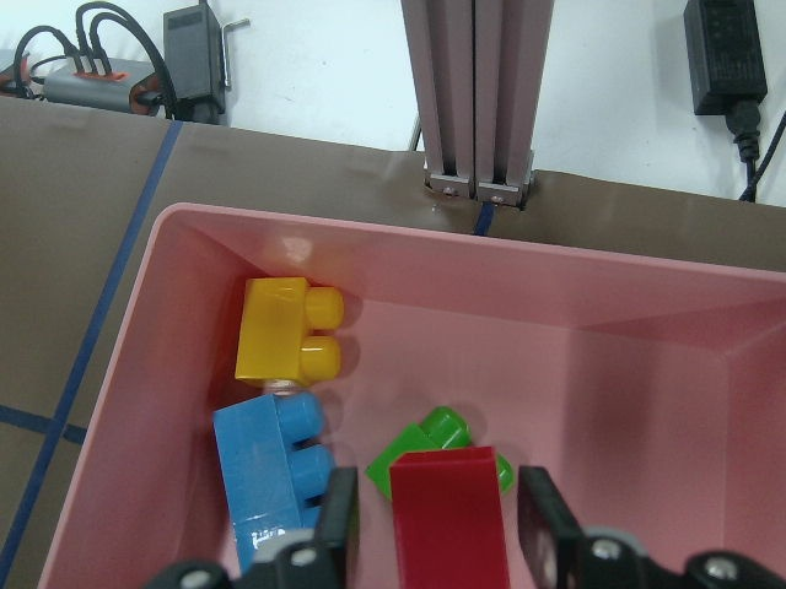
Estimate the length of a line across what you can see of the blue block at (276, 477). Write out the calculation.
Real size ~ 6.1 cm
Opposite edges: (224, 488), (331, 466)
Size in pixels = sqrt((331 - 224)**2 + (488 - 466)**2) = 109 px
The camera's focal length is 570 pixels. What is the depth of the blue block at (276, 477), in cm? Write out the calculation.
Depth = focal length * real size / size in pixels = 570 * 6.1 / 109 = 31.9 cm
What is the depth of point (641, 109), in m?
0.469
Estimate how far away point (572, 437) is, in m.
0.334
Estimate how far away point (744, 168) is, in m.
0.441
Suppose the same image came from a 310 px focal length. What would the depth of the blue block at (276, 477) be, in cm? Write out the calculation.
Depth = focal length * real size / size in pixels = 310 * 6.1 / 109 = 17.3 cm
